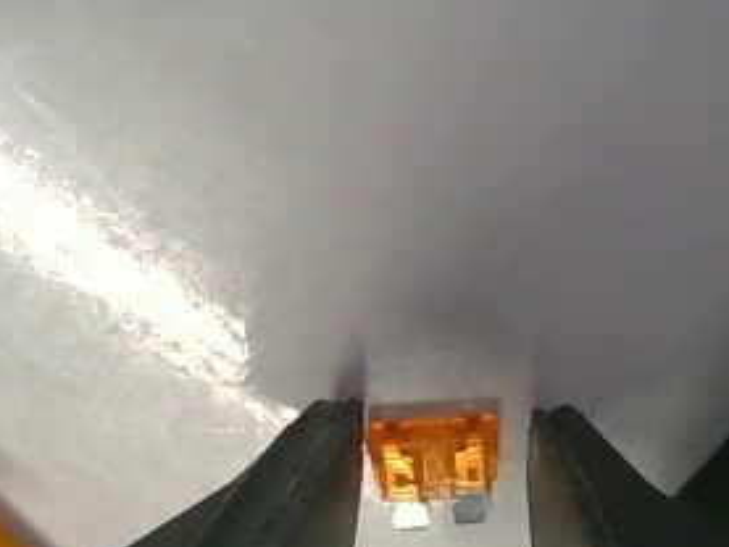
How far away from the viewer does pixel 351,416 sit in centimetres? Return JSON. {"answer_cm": 13.7}
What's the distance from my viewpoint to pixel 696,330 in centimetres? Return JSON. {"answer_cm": 14.4}
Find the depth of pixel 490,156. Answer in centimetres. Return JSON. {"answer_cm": 13.4}
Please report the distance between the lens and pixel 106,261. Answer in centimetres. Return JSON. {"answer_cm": 14.3}
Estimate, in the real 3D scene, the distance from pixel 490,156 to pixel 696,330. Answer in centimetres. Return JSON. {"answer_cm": 4.0}
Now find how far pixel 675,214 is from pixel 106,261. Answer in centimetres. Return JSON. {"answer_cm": 7.7}
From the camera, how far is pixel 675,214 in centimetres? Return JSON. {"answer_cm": 13.7}
